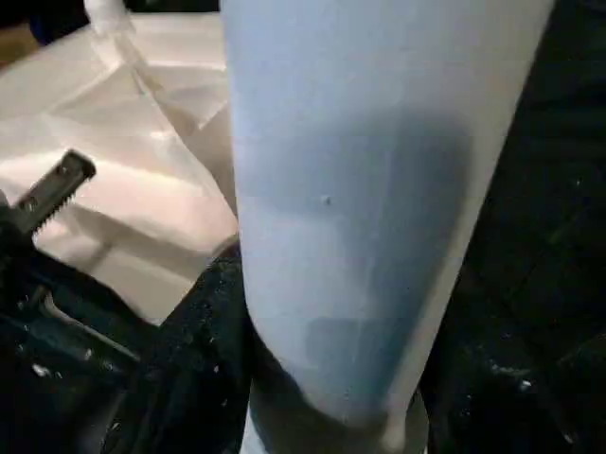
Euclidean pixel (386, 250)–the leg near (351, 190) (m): 0.01
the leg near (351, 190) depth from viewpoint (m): 0.05
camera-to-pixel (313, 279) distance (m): 0.06
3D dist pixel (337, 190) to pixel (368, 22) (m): 0.02
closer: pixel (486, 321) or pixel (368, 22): pixel (368, 22)
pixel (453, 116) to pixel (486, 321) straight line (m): 0.04
